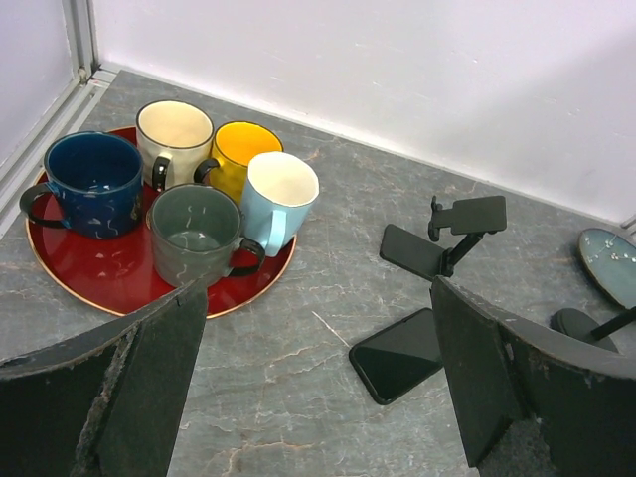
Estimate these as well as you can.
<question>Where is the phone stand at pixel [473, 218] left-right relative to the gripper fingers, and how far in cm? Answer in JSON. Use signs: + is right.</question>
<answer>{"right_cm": 20.0}</answer>
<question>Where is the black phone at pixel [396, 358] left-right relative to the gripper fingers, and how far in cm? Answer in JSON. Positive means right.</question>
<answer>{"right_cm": 8.9}</answer>
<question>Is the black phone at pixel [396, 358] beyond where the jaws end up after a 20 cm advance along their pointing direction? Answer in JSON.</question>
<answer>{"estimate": false}</answer>
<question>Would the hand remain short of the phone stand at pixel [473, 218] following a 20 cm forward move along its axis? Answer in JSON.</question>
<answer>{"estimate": true}</answer>
